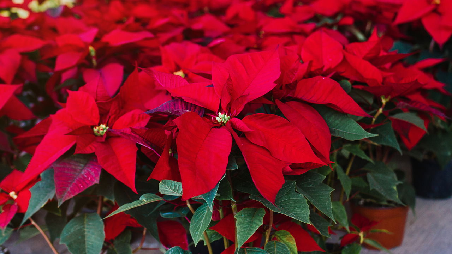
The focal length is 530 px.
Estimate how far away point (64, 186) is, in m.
0.746
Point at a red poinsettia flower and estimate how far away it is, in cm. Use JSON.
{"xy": [90, 136], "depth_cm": 77.0}
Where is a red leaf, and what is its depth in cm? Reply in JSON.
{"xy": [200, 154], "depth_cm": 64.3}
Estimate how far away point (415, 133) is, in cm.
92.2
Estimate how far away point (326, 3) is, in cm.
121.9
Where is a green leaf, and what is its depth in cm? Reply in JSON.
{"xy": [342, 125], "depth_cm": 75.8}
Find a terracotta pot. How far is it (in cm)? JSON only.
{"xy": [385, 223], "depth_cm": 110.4}
